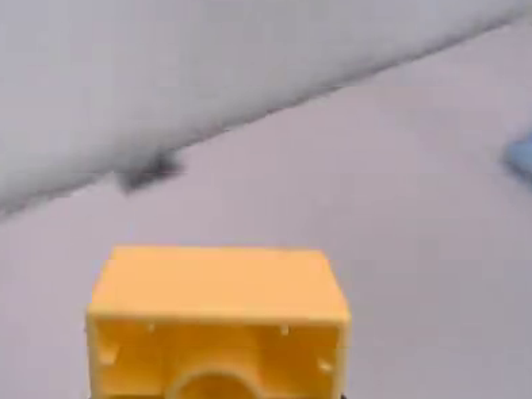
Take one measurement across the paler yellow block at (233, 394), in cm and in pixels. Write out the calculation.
Real span ≈ 3.3 cm
Endpoints: (92, 394), (339, 394)
Span in pixels = 339 - 92 = 247 px
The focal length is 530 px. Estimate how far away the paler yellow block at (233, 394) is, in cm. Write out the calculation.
Depth = focal length * real span / span in pixels = 530 * 3.3 / 247 = 7.1 cm
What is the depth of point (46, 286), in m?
0.395
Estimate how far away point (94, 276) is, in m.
0.407
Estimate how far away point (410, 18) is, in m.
0.680
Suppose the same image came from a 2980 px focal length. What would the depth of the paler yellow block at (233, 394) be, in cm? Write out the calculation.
Depth = focal length * real span / span in pixels = 2980 * 3.3 / 247 = 39.8 cm
